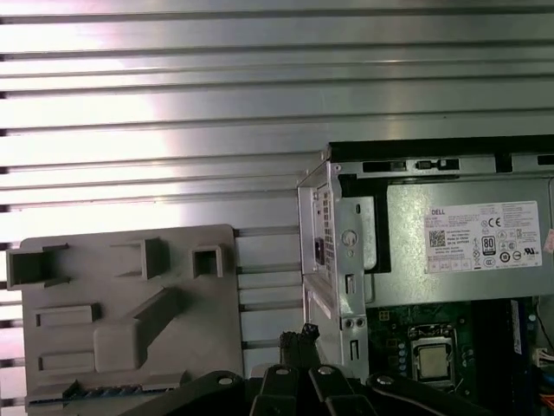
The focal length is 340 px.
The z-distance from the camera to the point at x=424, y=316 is 35.8 centimetres.
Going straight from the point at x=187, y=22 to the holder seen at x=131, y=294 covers 29.5 centimetres.
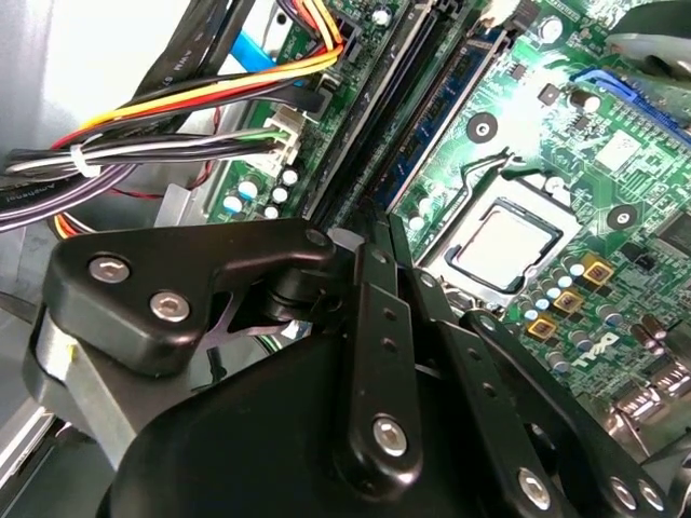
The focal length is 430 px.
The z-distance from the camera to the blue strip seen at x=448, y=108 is 14.8 centimetres.
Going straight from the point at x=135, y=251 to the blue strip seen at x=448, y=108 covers 11.3 centimetres.
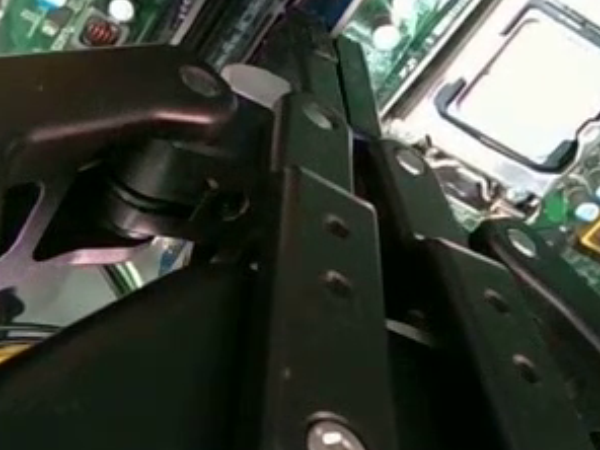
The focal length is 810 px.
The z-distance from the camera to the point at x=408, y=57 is 19.0 centimetres.
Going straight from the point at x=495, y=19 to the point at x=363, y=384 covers 12.8 centimetres.
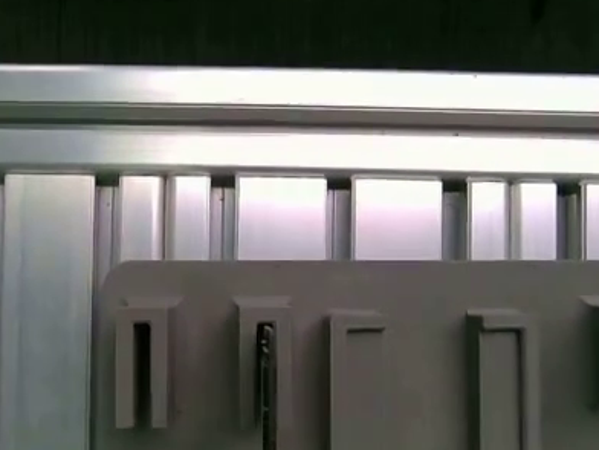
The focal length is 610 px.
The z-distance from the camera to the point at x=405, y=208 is 21.2 centimetres.
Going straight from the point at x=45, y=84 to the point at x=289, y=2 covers 90.5 centimetres.
